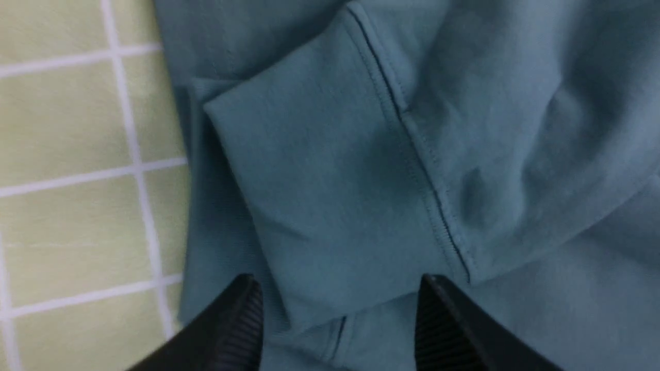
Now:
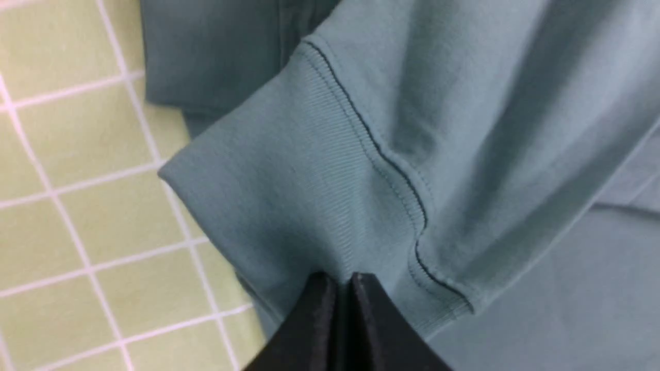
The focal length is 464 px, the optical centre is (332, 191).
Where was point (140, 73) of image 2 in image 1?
[177, 279]
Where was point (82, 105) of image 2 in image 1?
[101, 314]
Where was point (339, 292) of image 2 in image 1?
on the gripper
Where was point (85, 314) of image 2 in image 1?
out of view
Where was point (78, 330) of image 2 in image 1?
out of view
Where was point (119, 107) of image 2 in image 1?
[145, 318]
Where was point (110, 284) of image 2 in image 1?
out of view
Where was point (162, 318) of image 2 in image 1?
out of view
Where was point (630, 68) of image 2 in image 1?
out of view
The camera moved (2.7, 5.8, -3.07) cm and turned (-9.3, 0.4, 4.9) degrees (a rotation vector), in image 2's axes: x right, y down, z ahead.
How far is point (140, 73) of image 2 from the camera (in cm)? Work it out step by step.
Same point in image 1: (177, 279)
Lens distortion: small
With the camera's turn undone = (177, 279) rotated by (9.3, -0.4, -4.9) degrees = (181, 216)
Shift in y = 216 - 73 = 143 px
Pixels from centre = 216 - 191 = 25 px
Depth = (focal length * move down - pixels from centre * move ahead) / shift = (464 * 5.8 - 25 * (-3.07)) / 143 = (2691.2 - (-76.75)) / 143 = 2767.95 / 143 = 19.4 cm
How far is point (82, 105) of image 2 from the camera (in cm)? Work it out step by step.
Same point in image 1: (101, 314)
Lens distortion: small
With the camera's turn undone = (101, 314) rotated by (9.3, -0.4, -4.9) degrees = (112, 255)
Shift in y = 255 - 105 = 150 px
Pixels from centre = 255 - 191 = 64 px
Depth = (focal length * move down - pixels from centre * move ahead) / shift = (464 * 5.8 - 64 * (-3.07)) / 150 = (2691.2 - (-196.48)) / 150 = 2887.68 / 150 = 19.3 cm
